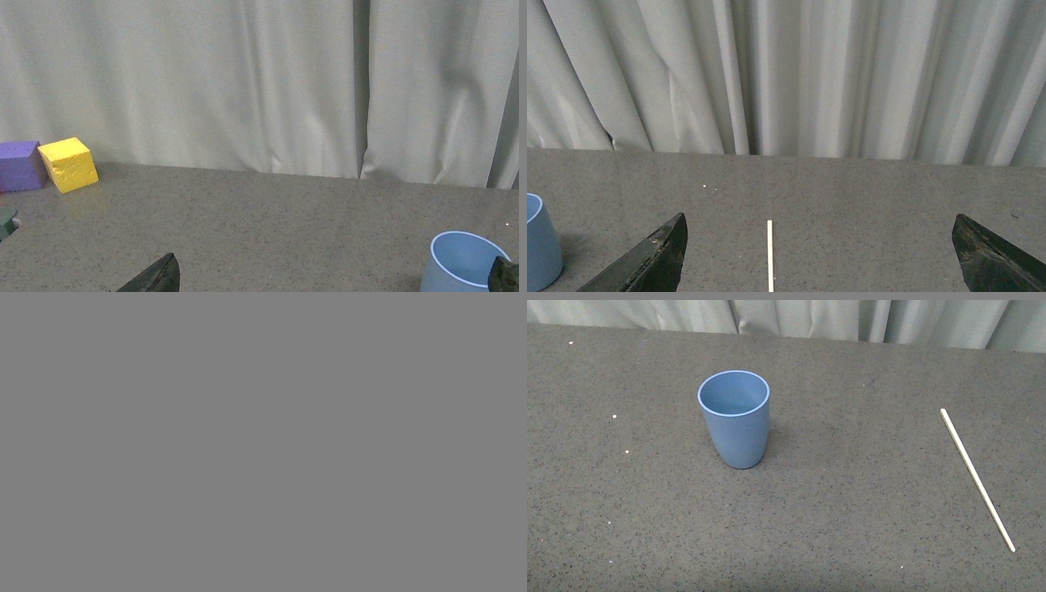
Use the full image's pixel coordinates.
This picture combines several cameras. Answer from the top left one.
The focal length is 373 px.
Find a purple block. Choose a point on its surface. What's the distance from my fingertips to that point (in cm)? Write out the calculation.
Where the fingertips would meet: at (335, 268), depth ≈ 10.2 cm
Purple block: at (19, 166), depth ≈ 58.8 cm
Ahead = object depth - fingertip depth = 58.8 - 10.2 = 48.6 cm
Right of the fingertips ≈ -45.4 cm
Down from the fingertips ≈ -7.2 cm
Straight-line distance = √(ahead² + right² + down²) = √(48.6² + (-45.4)² + (-7.2)²) = 66.9 cm
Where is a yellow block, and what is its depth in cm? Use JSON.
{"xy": [68, 164], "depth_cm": 59.5}
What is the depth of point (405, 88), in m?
0.578
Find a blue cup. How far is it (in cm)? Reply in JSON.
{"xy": [456, 287], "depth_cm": 33.5}
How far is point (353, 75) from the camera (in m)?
0.575
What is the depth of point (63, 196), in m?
0.606
